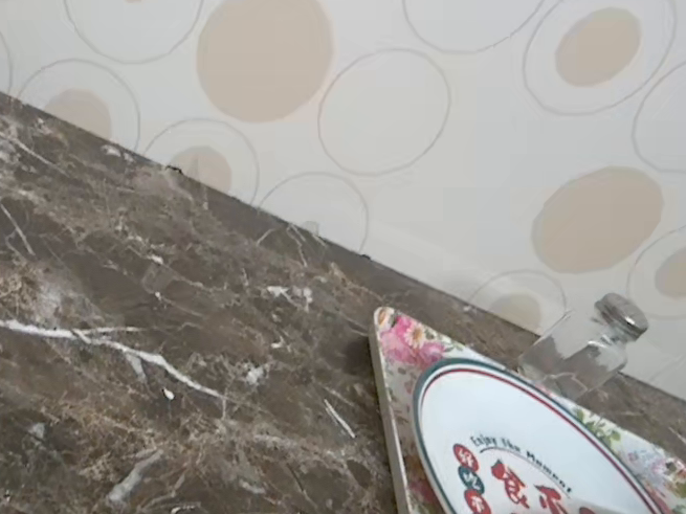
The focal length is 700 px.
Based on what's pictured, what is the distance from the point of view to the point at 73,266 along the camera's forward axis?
1.274 ft

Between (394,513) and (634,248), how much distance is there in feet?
1.343

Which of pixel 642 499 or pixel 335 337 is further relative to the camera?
pixel 642 499

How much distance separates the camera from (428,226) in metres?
0.671

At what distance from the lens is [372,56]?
567 millimetres

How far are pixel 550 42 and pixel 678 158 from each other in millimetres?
161

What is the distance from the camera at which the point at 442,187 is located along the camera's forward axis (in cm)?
65.1

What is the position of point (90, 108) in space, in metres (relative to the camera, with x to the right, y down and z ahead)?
(-0.201, -0.112, 0.531)

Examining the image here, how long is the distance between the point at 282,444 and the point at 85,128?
0.970ft

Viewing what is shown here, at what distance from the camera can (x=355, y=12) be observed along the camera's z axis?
54.5cm

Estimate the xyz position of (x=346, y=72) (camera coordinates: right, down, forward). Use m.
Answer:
(-0.003, -0.135, 0.571)

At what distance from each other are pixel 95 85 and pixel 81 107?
2.2 centimetres

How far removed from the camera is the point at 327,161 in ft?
2.007

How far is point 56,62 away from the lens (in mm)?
503

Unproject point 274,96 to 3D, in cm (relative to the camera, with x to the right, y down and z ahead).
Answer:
(-5.7, -12.0, 56.6)

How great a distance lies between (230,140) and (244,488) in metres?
0.301

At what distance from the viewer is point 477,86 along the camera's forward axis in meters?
0.603

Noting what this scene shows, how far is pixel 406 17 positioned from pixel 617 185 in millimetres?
244

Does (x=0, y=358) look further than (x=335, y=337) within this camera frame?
No

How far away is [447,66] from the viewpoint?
58.7 cm

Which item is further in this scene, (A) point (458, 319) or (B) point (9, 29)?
(A) point (458, 319)

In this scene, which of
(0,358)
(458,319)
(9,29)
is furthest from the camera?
(458,319)

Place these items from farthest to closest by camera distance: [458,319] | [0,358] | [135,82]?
[458,319] → [135,82] → [0,358]
